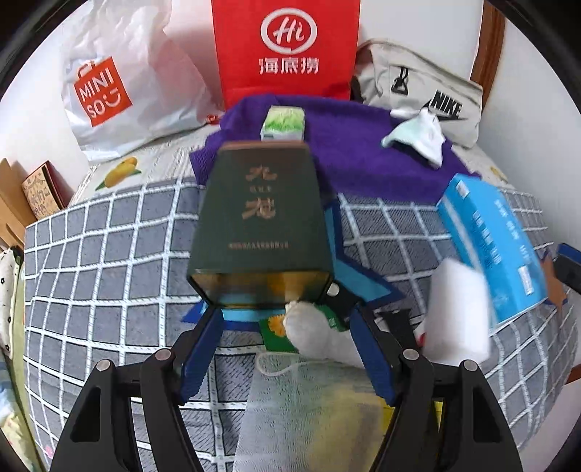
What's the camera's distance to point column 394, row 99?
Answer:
29.8 centimetres.
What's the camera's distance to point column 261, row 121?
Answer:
28.8 centimetres.
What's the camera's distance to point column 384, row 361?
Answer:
7.0 centimetres.
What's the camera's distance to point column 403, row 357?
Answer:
7.0 centimetres.
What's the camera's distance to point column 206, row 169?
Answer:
17.2 centimetres.
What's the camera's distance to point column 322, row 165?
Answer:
18.9 centimetres.
